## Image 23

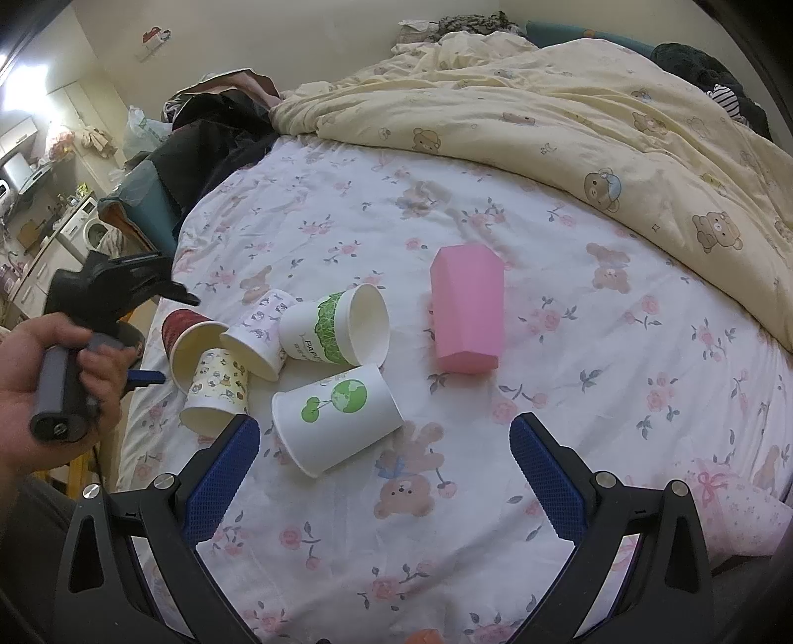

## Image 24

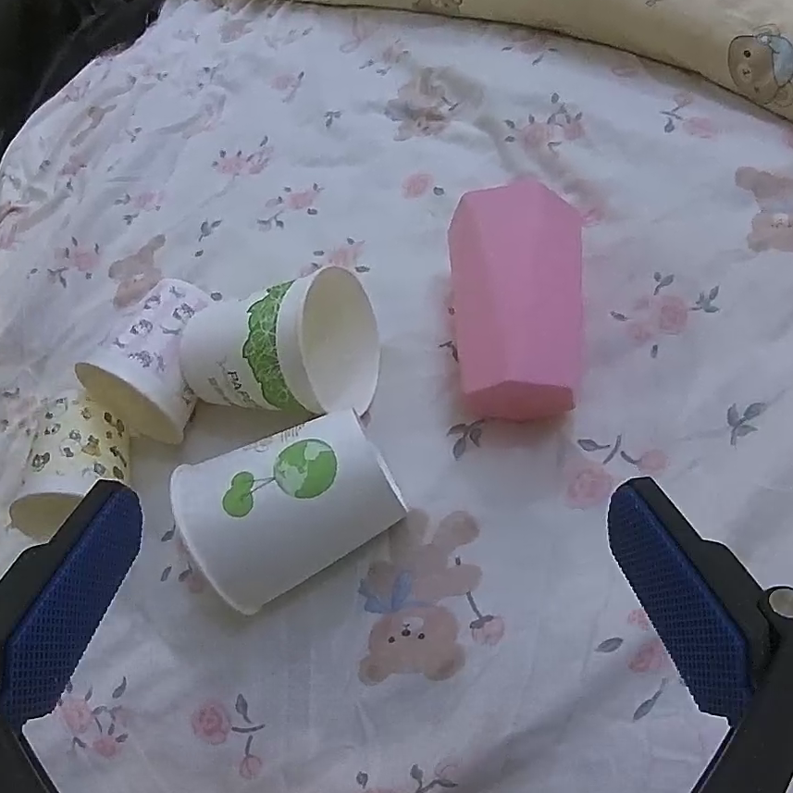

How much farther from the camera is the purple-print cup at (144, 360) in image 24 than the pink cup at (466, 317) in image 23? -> 4.6 centimeters
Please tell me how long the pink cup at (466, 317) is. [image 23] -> 10.4 centimeters
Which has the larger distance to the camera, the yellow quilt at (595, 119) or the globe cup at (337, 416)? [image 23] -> the yellow quilt
